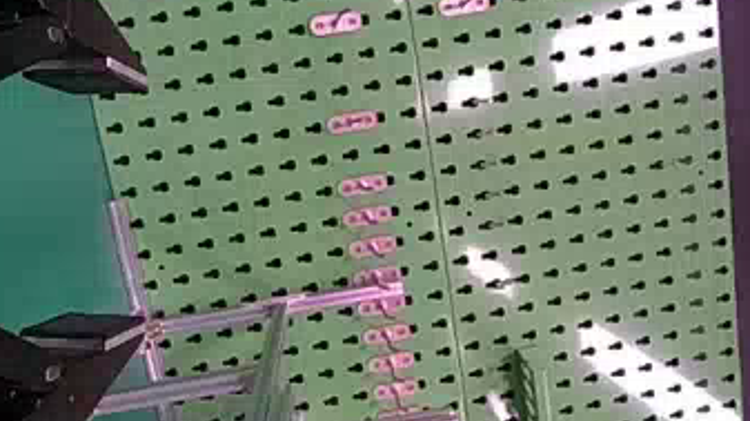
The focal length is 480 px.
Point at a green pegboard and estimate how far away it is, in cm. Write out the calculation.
Pixel: (546, 143)
Edge pixels: (130, 200), (726, 194)
Size in pixels = √((726 − 130)² + (200 − 194)²) = 596 px
Physical size ≈ 97.8 cm
Depth = focal length × physical size / size in pixels = 480 × 97.8 / 596 = 78.8 cm
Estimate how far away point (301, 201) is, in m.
0.758
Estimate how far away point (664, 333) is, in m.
0.825
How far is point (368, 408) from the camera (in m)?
0.808
